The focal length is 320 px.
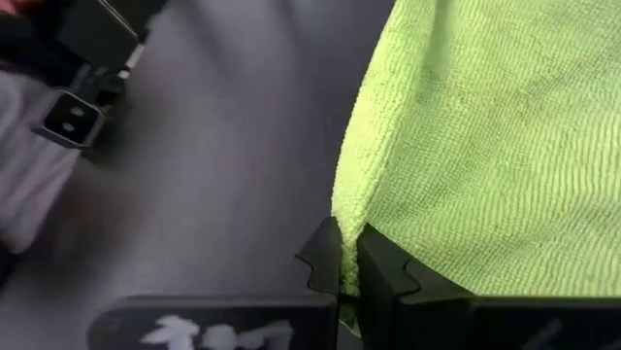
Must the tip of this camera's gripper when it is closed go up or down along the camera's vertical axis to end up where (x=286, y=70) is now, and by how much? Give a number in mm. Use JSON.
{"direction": "up", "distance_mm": 95}

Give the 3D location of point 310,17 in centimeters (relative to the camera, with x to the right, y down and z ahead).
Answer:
(-0.1, -12.4, 24.5)

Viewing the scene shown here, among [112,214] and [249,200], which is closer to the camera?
[249,200]

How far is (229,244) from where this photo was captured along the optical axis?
18.8cm

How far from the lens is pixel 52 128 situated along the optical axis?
0.900 ft

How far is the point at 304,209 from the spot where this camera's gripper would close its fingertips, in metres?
0.070

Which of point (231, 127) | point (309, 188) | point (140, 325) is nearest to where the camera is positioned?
point (140, 325)

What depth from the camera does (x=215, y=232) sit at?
0.195 m

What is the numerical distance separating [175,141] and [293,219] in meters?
0.129

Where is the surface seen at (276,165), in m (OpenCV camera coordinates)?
(-0.022, -0.007, 0.198)

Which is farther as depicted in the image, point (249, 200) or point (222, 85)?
point (222, 85)

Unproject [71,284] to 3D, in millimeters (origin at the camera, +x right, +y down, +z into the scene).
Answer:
(-173, 78, 226)

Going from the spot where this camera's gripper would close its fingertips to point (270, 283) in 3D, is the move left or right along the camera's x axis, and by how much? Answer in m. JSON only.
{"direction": "left", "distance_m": 0.033}

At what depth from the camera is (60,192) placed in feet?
0.912

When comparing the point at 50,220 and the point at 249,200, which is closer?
the point at 249,200

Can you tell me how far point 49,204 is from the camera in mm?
278

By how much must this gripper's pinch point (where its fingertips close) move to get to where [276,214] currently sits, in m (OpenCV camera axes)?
(-0.031, 0.003, 0.075)

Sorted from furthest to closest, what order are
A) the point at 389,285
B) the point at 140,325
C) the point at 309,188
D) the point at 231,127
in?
the point at 231,127, the point at 309,188, the point at 389,285, the point at 140,325

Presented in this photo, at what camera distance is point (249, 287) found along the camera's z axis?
0.172 meters

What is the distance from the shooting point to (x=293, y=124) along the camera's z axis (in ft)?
0.677

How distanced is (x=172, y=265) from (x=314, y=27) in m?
0.195

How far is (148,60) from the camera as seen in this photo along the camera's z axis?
0.318 meters

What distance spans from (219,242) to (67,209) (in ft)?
0.550

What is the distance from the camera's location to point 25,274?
251 millimetres

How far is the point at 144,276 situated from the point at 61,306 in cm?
7.5

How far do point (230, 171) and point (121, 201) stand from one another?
99 mm

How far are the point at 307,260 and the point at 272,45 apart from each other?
21.6 cm
